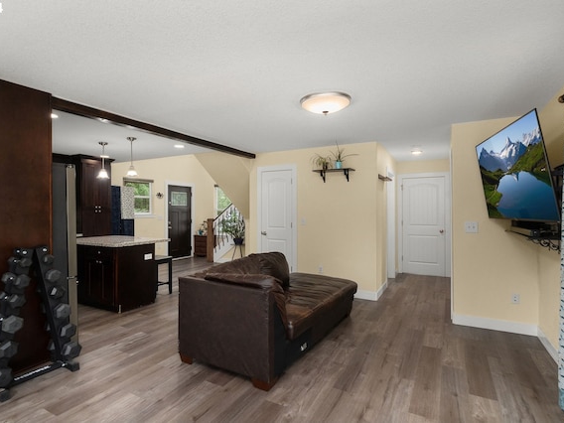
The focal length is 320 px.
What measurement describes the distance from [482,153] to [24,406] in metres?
4.61

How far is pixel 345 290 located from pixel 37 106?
358 centimetres

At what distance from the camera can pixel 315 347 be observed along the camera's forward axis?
3.27 meters

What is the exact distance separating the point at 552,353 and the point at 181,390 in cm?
337

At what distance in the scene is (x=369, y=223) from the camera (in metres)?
4.96

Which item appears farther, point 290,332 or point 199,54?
point 290,332

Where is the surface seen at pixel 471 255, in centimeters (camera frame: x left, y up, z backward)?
(-225, -53, -388)

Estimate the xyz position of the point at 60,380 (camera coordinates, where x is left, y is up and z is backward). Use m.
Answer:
(1.82, -1.38, -2.59)

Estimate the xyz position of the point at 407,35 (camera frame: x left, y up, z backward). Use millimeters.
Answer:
(-754, 1059, -1947)

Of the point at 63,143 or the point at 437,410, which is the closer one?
the point at 437,410

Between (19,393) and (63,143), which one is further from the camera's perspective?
(63,143)

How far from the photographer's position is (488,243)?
150 inches

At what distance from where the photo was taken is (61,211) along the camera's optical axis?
3054 mm

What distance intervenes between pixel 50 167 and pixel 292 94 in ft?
7.47

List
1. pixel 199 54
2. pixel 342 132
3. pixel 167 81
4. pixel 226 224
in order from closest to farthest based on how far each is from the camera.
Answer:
pixel 199 54 < pixel 167 81 < pixel 342 132 < pixel 226 224

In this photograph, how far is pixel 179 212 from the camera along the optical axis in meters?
8.85

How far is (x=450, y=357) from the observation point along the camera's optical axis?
3055mm

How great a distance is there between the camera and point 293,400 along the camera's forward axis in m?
2.35

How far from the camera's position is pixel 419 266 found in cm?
681

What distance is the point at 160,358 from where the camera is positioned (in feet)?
9.82

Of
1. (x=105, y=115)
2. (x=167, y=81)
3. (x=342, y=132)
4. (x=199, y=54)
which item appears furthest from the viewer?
(x=342, y=132)

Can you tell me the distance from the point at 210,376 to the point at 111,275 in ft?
7.74

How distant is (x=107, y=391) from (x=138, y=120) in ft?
9.19
